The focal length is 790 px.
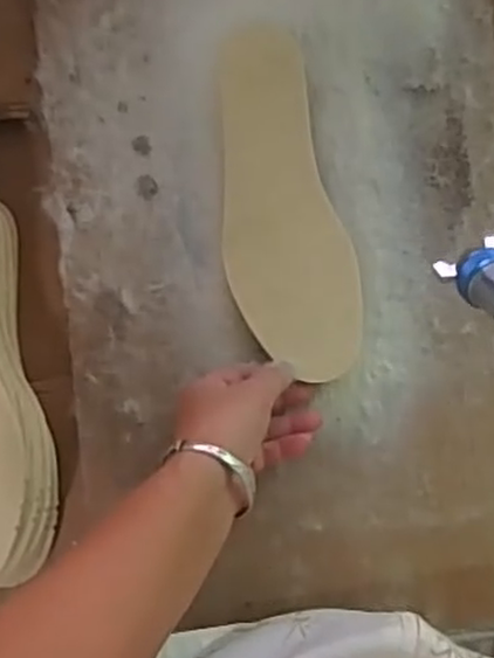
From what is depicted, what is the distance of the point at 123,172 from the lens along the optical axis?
582 mm

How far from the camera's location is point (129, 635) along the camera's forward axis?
1.298 ft

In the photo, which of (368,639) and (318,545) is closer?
(368,639)

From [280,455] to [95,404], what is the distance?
139 millimetres

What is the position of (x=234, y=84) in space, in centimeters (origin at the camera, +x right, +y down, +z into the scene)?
(-0.9, -18.4, 58.1)

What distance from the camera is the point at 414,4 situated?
0.59m

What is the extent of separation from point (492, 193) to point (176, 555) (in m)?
0.35

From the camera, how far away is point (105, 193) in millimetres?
581

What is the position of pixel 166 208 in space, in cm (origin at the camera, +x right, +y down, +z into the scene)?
(-5.9, -9.0, 58.0)

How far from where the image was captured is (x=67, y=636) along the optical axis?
383 mm

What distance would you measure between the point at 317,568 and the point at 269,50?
383 mm

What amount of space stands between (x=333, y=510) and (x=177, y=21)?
383mm

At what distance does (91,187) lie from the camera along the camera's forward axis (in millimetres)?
581

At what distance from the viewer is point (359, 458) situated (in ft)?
1.88

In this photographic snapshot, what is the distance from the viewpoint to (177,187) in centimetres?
57.9

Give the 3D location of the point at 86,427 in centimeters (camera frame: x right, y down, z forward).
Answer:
(-11.5, 6.9, 57.5)

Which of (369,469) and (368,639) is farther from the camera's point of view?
(369,469)

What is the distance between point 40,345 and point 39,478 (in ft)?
0.34

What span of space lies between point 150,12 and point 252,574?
0.42 metres

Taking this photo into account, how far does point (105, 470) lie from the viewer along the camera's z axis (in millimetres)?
572
